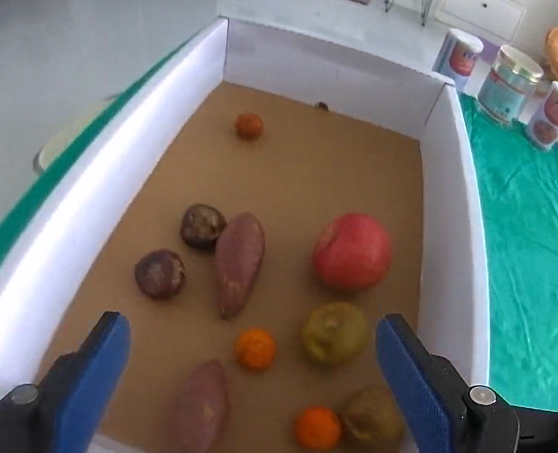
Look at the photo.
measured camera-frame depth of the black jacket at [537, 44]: Not in the image.
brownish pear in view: True.
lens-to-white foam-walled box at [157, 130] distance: 35 cm.
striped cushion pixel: Striped cushion not visible.
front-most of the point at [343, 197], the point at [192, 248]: The point at [192, 248].
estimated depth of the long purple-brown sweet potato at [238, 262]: 29 cm.
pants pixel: Not in view.
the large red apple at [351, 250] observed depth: 29 cm.
